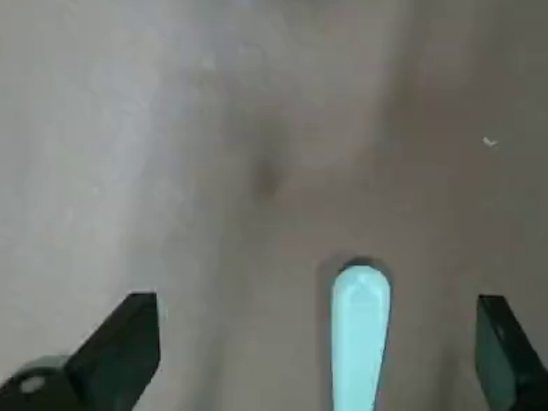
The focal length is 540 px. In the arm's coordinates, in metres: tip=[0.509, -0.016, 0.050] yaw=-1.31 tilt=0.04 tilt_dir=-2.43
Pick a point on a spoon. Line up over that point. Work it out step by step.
Spoon: pixel (358, 358)
Going straight down, the gripper lands at: (327, 241)
Error right in the image ≈ 0.012 m
Error up in the image ≈ -0.046 m
Image right, in the arm's axes = (cos(yaw), sin(yaw)) = (cos(-1.31), sin(-1.31)) = (0.258, -0.966)
Image up, in the arm's axes = (-sin(yaw), cos(yaw)) = (0.966, 0.258)
Move = error right × image right + error up × image up = 0.012 × (0.258, -0.966) + (-0.046) × (0.966, 0.258) = (-0.041, -0.023) m
Target = tip + move = (0.509, -0.016) + (-0.041, -0.023) = (0.468, -0.039) m
Length of the move = √((-0.041)² + (-0.023)²) = 0.047 m
Lined up before moving (within 0.02 m)? 0.047 ≥ 0.02, so no
